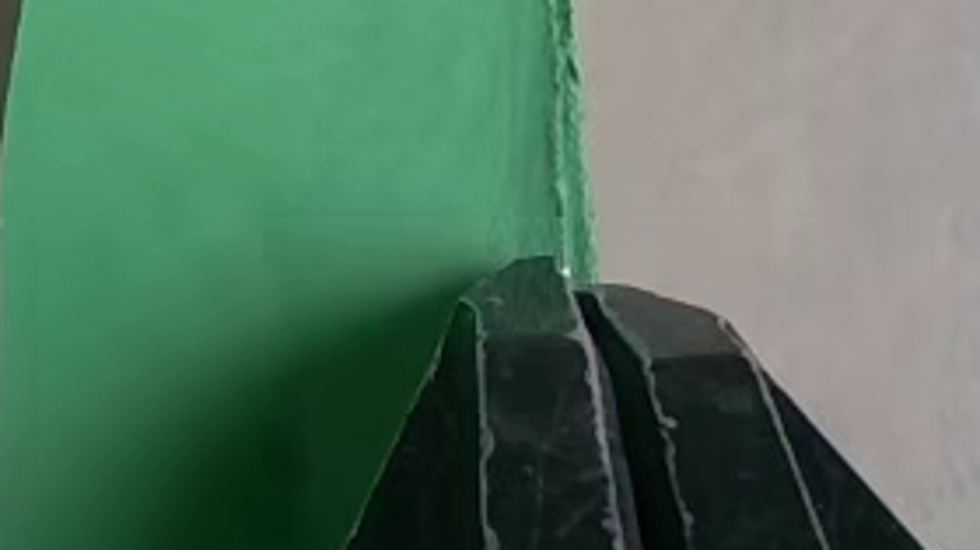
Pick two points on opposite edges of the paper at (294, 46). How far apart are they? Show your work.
Physical span ≈ 4.4 cm
Edges: (21, 30), (573, 64)
Apparent span = √((573 − 21)² + (64 − 30)²) = 553 px
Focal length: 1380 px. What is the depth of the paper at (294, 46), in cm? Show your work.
Distance from the camera = focal length × physical span / apparent span = 1380 × 4.4 / 553 = 11.0 cm
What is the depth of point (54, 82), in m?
0.11
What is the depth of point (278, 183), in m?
0.11
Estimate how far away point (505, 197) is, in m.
0.11
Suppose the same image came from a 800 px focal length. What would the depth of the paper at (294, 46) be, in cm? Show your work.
Distance from the camera = focal length × physical span / apparent span = 800 × 4.4 / 553 = 6.4 cm
